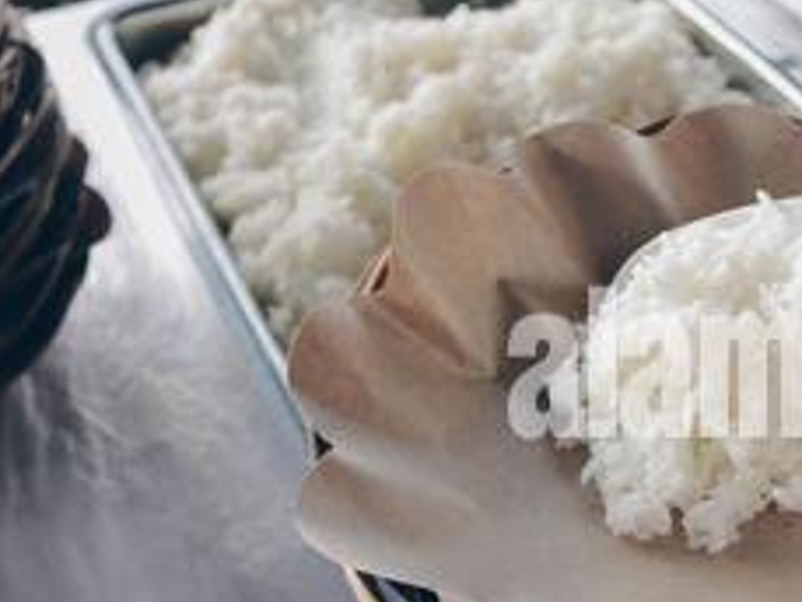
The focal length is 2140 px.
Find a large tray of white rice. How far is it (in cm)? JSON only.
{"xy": [404, 96], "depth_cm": 92.4}
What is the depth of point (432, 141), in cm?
89.2
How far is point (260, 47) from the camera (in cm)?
95.3
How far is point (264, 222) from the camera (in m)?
0.85
